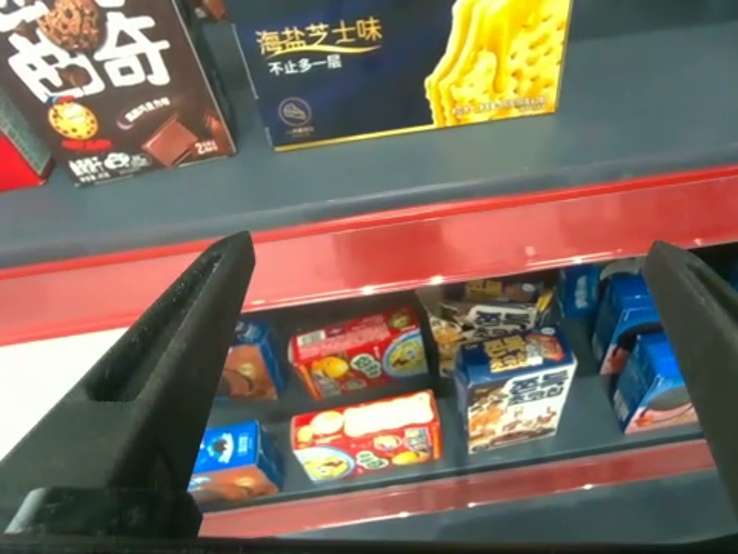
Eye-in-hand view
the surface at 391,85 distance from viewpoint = 0.263 metres.
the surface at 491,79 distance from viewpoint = 0.265 metres.
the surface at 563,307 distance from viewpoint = 0.618 metres.
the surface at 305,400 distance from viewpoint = 0.610 metres.
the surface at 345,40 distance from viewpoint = 0.245 metres.
